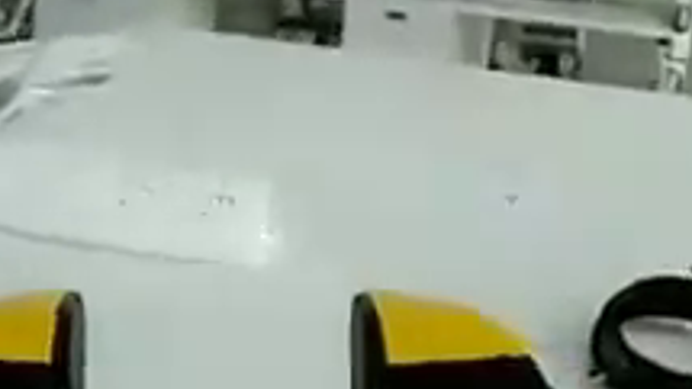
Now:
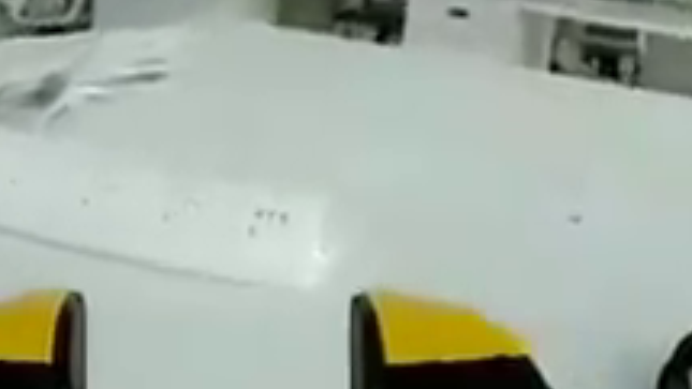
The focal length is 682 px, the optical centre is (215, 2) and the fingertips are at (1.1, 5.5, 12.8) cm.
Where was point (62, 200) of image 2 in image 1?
[24, 194]
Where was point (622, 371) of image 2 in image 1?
[559, 330]
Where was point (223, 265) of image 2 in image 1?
[178, 246]
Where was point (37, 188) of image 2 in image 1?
out of view
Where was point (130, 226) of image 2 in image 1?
[89, 214]
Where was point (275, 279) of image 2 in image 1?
[227, 258]
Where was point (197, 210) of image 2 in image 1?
[151, 197]
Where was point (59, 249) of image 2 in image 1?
[24, 240]
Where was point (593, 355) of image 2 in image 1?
[532, 316]
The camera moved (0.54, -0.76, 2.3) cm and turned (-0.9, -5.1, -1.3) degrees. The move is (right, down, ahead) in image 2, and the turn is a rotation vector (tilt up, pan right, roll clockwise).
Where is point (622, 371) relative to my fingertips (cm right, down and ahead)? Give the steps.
Match in image 1: (559, 330)
Lens distortion: too large to triangulate
Estimated depth ≈ 23.8 cm
Right of the camera ≈ 18.8 cm
Down from the camera ≈ 17.1 cm
Offset = (right, down, depth) - fingertips = (18.8, 17.1, 23.8) - (1.1, 5.5, 12.8) = (17.7, 11.6, 11.0) cm
Is that point where the fingertips would close? no
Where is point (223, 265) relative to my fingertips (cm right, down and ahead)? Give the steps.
Match in image 1: (178, 246)
Lens distortion: too large to triangulate
Estimated depth ≈ 32.3 cm
Right of the camera ≈ 0.4 cm
Down from the camera ≈ 13.2 cm
Offset = (right, down, depth) - fingertips = (0.4, 13.2, 32.3) - (1.1, 5.5, 12.8) = (-0.7, 7.7, 19.5) cm
Is that point where the fingertips would close? no
